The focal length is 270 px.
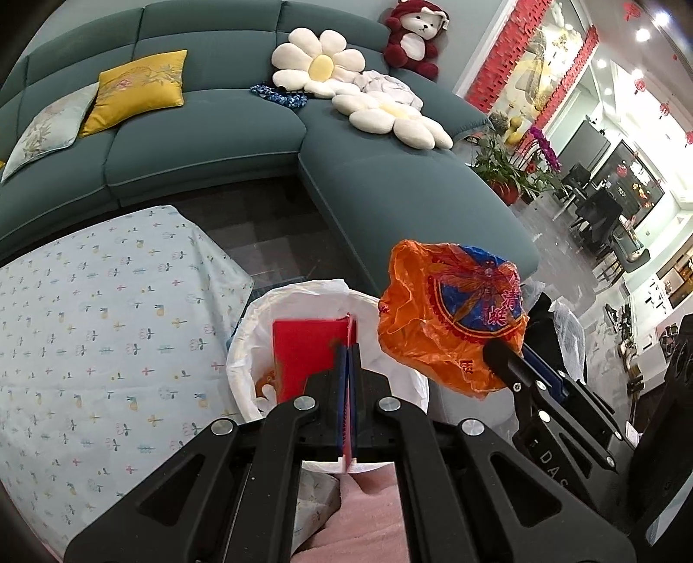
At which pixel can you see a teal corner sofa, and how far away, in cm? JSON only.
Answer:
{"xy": [217, 143], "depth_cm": 66.9}

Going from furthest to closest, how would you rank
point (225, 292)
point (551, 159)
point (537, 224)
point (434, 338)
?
point (537, 224)
point (551, 159)
point (225, 292)
point (434, 338)

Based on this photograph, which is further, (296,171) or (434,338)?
(296,171)

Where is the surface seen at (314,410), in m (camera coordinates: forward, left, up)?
(0.075, 0.010, -0.040)

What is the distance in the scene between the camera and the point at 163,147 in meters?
0.577

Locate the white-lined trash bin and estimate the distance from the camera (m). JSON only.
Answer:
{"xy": [260, 312], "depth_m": 0.317}

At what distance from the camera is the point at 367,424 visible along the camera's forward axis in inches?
2.88

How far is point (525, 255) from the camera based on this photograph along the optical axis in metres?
0.824

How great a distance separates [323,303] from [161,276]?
0.249 meters

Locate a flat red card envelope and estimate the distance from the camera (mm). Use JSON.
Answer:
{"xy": [308, 355], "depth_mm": 137}

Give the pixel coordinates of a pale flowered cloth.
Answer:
[95, 329]

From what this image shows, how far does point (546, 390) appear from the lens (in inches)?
3.81

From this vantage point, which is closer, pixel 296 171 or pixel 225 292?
pixel 225 292

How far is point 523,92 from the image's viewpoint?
4.472ft

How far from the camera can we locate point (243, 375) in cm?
26.6

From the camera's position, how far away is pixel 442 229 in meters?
0.649

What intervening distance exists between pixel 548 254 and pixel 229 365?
279.6 centimetres

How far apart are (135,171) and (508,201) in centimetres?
202.0

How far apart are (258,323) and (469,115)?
56.21 inches

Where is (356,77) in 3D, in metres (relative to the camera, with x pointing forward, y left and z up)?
(1.097, -0.047, 1.064)

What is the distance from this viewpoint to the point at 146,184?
605 millimetres
